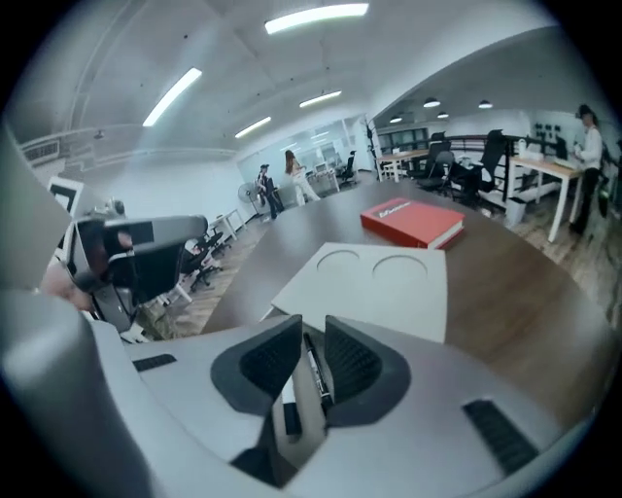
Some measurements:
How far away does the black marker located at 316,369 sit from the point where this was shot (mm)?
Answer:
150 millimeters
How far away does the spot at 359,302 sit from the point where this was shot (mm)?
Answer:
176 millimeters
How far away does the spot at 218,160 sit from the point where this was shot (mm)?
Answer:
4279 millimeters
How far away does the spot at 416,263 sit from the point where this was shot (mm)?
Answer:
195 millimeters
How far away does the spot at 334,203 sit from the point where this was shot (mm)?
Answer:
763 millimeters
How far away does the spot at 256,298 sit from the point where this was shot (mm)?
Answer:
327 millimeters
